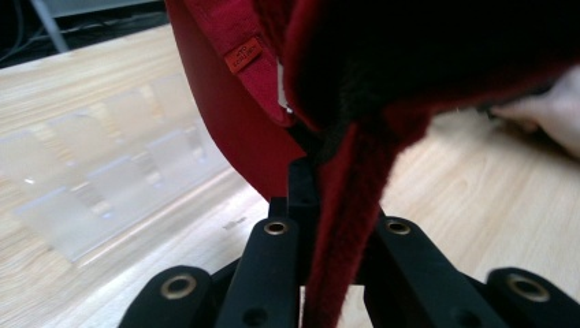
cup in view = 0
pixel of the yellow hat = Not in frame
